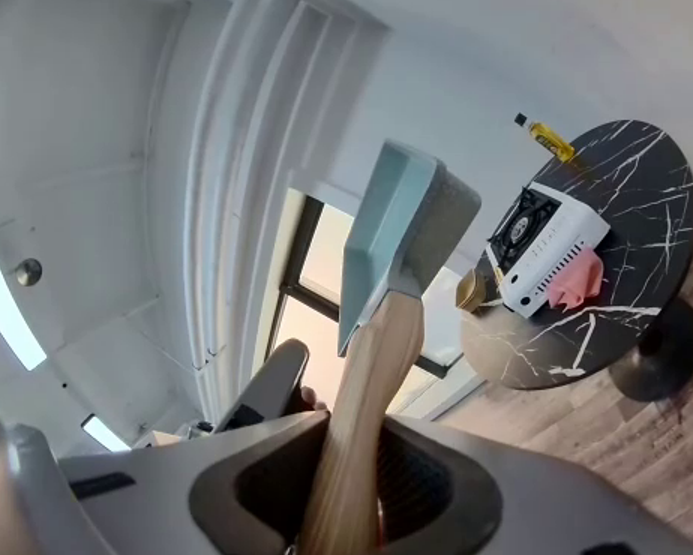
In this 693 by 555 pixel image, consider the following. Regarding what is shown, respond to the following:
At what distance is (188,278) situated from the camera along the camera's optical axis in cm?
123.6

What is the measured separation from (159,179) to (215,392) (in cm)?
222.0

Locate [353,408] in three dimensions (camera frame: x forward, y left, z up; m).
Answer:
(0.086, -0.003, -0.055)

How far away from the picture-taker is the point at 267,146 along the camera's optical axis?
131.1cm

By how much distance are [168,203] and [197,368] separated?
146.4 cm

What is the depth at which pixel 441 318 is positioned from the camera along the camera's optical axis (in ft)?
5.744

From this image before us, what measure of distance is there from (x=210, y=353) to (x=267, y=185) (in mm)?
1552

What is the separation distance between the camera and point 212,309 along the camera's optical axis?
5.214 ft

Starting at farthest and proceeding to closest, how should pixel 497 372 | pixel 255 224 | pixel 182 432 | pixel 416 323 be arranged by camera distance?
pixel 182 432 → pixel 255 224 → pixel 497 372 → pixel 416 323

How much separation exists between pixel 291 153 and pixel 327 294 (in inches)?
46.00

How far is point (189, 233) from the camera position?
1093 mm

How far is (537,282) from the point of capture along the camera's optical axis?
37.4cm

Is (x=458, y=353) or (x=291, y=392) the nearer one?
(x=291, y=392)

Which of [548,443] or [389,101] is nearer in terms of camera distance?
[548,443]

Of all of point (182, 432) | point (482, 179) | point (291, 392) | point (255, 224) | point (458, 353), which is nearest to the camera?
point (291, 392)

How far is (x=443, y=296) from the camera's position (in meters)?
1.671

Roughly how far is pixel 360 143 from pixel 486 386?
69.39 inches

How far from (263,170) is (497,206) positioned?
4.623ft

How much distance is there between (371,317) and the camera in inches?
4.08

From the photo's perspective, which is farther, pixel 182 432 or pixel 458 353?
pixel 182 432

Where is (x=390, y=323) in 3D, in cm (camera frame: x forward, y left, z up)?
(10.0, -2.0, -2.1)

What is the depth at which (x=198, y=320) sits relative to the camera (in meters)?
1.449

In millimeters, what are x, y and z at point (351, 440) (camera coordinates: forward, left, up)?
(78, -2, -66)
